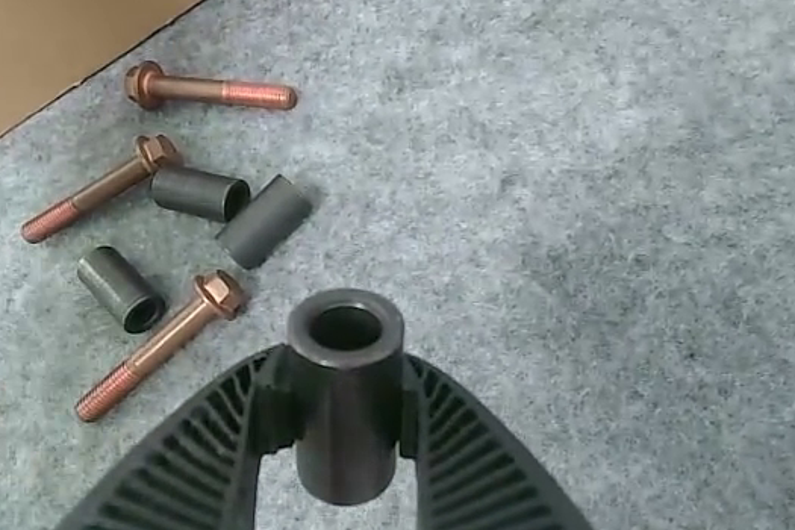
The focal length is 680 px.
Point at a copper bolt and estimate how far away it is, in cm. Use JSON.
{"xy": [220, 299], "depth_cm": 24.3}
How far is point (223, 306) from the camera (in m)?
0.245
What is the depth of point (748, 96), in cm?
23.0
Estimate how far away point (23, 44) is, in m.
0.282
